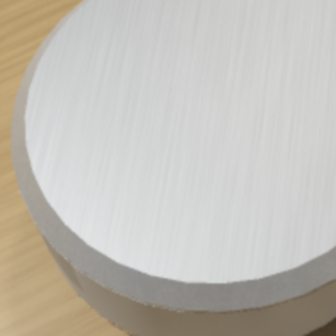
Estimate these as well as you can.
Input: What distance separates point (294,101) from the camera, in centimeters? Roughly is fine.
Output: 17
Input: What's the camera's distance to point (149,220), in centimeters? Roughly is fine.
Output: 16
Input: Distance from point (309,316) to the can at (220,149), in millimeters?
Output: 38
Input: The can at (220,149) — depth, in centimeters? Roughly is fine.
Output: 17
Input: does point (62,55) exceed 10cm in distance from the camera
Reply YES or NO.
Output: YES
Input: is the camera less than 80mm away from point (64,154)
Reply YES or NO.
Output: NO
